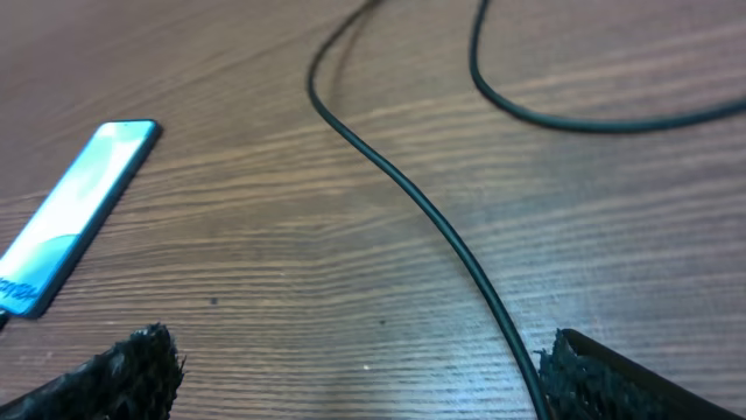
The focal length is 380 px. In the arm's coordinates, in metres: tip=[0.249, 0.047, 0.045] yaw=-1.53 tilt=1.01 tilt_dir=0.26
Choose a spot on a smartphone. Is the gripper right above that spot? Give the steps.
Smartphone: at (44, 251)
Going straight down, the gripper lands at: (420, 378)
Gap right in the picture ≈ -0.265 m
Gap up in the picture ≈ 0.090 m
Picture right, in the arm's axes = (cos(yaw), sin(yaw)) = (cos(-1.53), sin(-1.53)) = (0.041, -0.999)
Picture up, in the arm's axes = (-sin(yaw), cos(yaw)) = (0.999, 0.041)
Move = gap right × picture right + gap up × picture up = -0.265 × (0.041, -0.999) + 0.090 × (0.999, 0.041) = (0.079, 0.268) m
New position = tip + move = (0.249, 0.047) + (0.079, 0.268) = (0.328, 0.315) m
Length of the move = √(0.079² + 0.268²) = 0.279 m
Lined up (within 0.02 m)? 0.279 ≥ 0.02, so no
